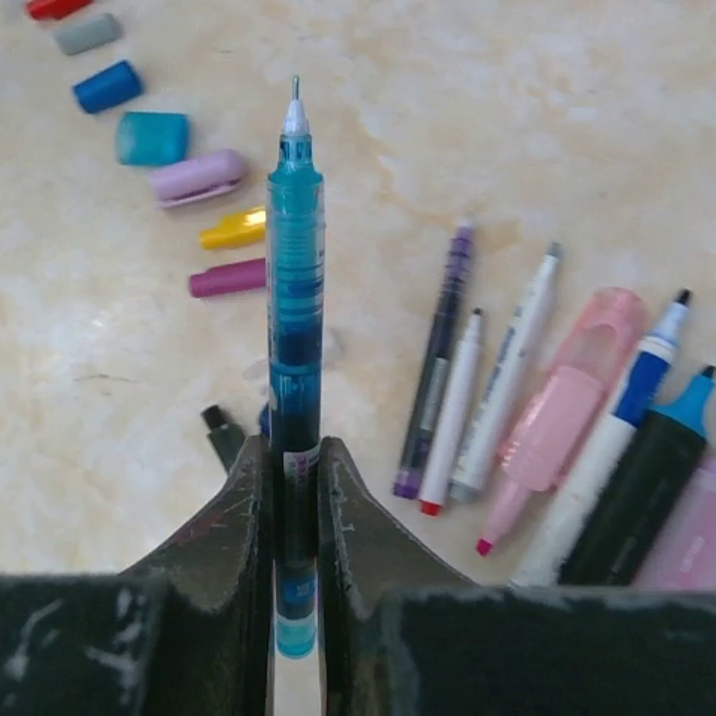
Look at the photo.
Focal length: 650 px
What width must the gripper clear to close on the pink highlighter seen at <549, 431> (centimeters)? Round it. Don't use digits.
two centimetres

Next: overall length of the pink highlighter seen at <549, 431>. (in centimeters) Round it. Don't use digits.
twelve centimetres

